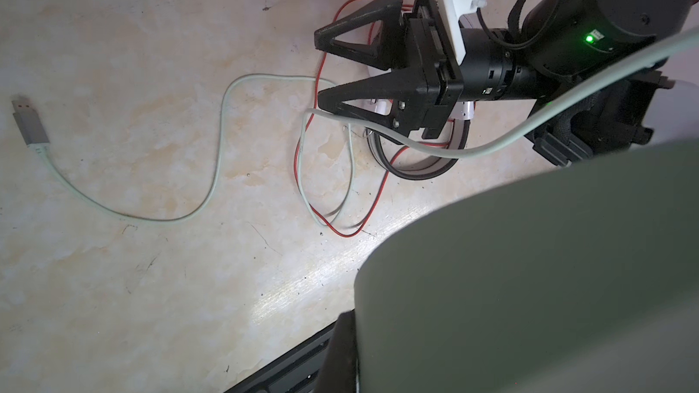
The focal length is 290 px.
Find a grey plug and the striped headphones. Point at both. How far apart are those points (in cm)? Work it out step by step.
Grey plug: pixel (30, 126), depth ≈ 30.4 cm
Striped headphones: pixel (411, 174), depth ≈ 43.2 cm
Difference across the image ≈ 42.6 cm
Depth difference = 43.2 - 30.4 = 12.8 cm
Distance = √(difference across the image² + depth difference²) = √(42.6² + 12.8²) = 44.5 cm
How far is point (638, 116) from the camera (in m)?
0.221
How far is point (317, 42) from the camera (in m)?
0.252
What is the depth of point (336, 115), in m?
0.229
